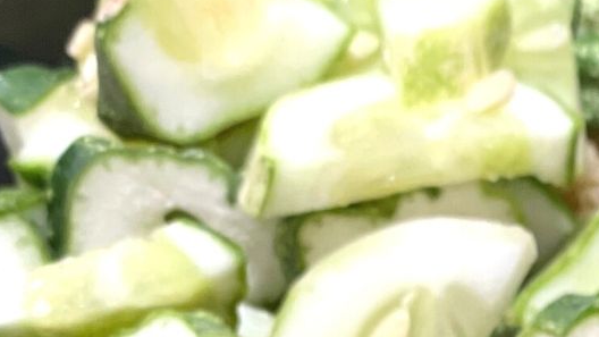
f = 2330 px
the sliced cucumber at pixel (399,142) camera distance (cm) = 25.8
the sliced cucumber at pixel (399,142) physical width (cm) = 1.3
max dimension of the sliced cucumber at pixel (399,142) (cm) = 3.7
